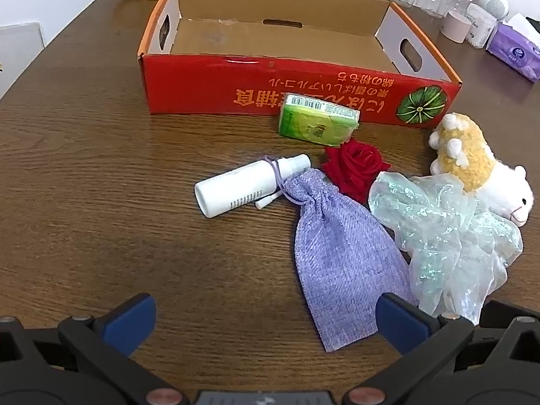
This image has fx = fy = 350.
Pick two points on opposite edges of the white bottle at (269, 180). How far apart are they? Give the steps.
Actual span ≈ 9.9 cm
Endpoints: (198, 206), (311, 165)
Span in the image = √((311 - 198)² + (206 - 165)²) = 120 px
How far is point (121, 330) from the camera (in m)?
0.107
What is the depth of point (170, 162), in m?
0.299
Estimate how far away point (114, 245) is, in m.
0.248
